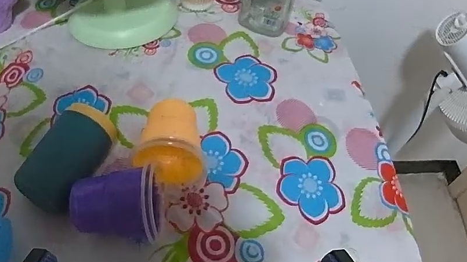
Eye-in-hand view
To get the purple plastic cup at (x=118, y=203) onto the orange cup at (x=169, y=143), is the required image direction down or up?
Up
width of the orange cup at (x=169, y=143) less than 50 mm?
No
